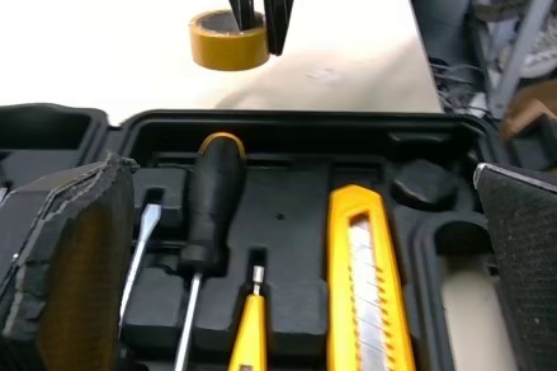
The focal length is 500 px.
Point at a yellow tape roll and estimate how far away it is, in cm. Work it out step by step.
Pixel: (221, 47)
Edges: (190, 40), (265, 40)
Size in the image = 265 - 190 = 75 px
Physical size ≈ 3.7 cm
Distance = focal length × physical size / size in the image = 500 × 3.7 / 75 = 24.7 cm
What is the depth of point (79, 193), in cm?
7.4
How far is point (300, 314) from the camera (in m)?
0.183
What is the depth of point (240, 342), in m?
0.181
